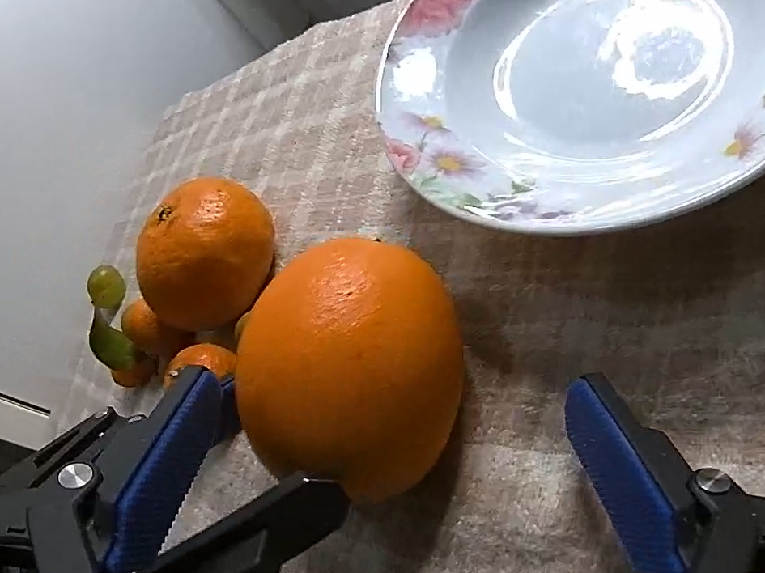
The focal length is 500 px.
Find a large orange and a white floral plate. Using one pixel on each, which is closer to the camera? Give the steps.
Large orange: at (350, 367), depth ≈ 11.4 cm
White floral plate: at (629, 46), depth ≈ 15.8 cm
Compare the depths: 11.4 < 15.8
Answer: large orange
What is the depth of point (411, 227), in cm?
19.6
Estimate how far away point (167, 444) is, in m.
0.084
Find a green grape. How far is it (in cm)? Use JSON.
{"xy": [112, 350], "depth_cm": 24.1}
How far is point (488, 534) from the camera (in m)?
0.120
